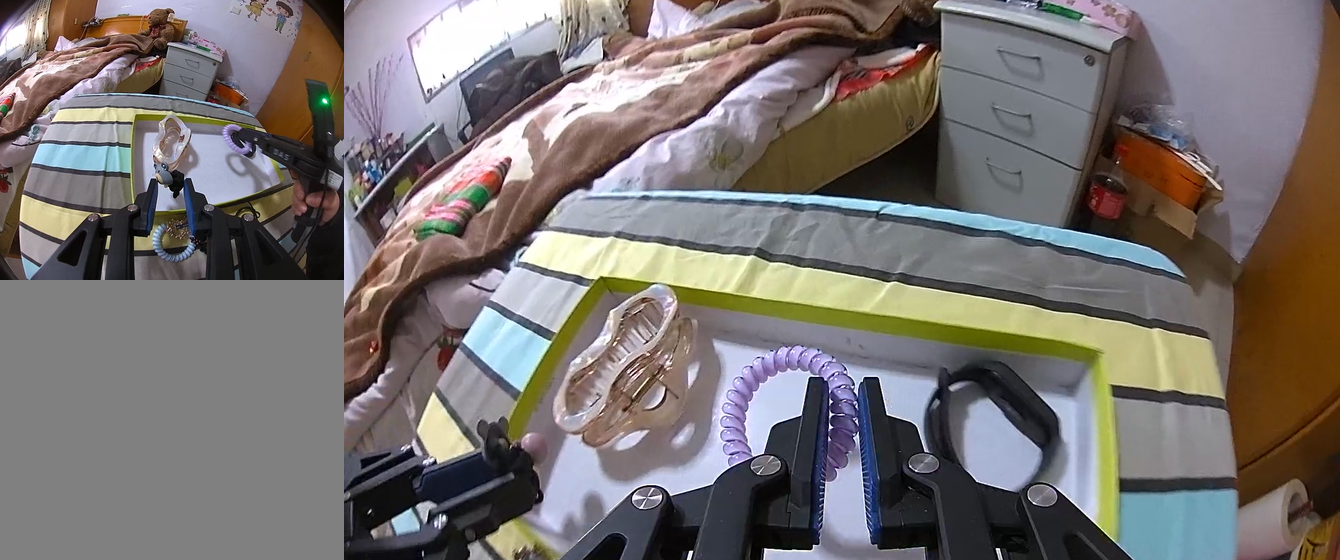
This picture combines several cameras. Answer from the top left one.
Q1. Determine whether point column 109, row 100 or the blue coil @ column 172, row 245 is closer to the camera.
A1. The blue coil @ column 172, row 245

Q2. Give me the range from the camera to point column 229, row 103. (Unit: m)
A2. 1.065 meters

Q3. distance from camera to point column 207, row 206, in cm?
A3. 7.6 centimeters

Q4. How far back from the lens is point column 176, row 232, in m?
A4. 0.119 meters

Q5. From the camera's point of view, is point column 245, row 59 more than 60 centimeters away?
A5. Yes

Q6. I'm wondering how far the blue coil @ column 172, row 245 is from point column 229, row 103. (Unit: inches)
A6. 47.3 inches

